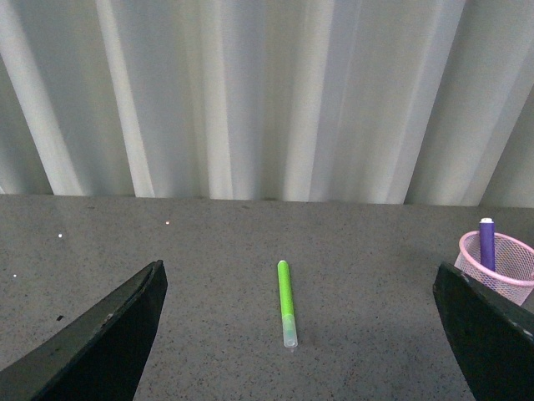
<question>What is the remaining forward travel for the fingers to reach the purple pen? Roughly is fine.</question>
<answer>In the gripper's forward direction, the gap from the tips to the purple pen measures 0.27 meters.</answer>
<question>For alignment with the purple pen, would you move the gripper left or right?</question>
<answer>The side of the gripper that the purple pen is on is the right.</answer>
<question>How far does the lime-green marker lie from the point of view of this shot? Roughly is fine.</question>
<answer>Along the camera's viewing axis, the lime-green marker is 0.43 meters out.</answer>
